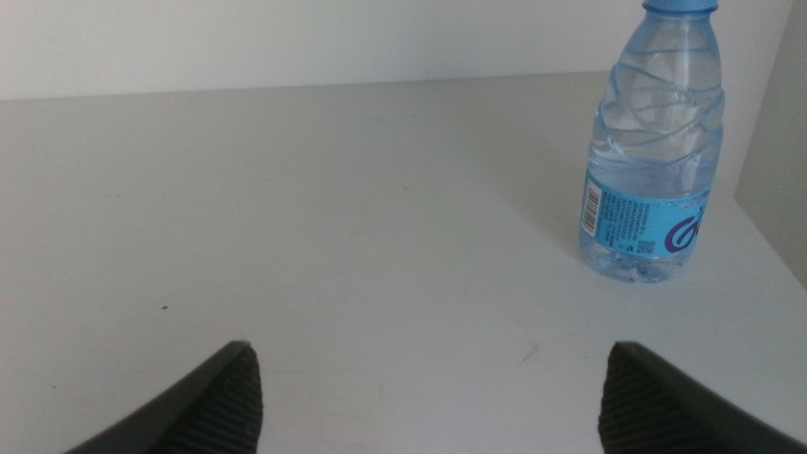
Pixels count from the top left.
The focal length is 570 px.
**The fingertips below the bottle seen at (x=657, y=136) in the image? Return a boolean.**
true

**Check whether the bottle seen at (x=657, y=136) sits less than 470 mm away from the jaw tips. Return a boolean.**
true

